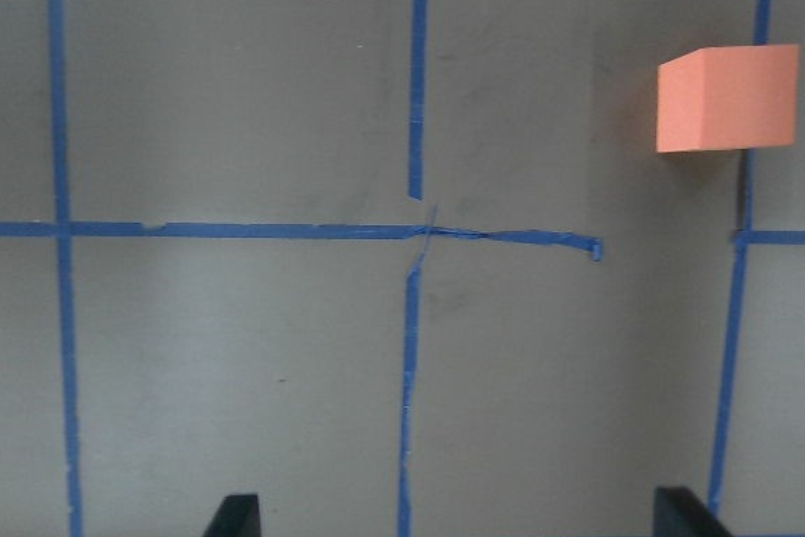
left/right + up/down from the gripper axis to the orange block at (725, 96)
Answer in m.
Right 0.180 m / up 0.140 m
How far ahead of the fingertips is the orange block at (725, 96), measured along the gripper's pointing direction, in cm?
24.8 cm
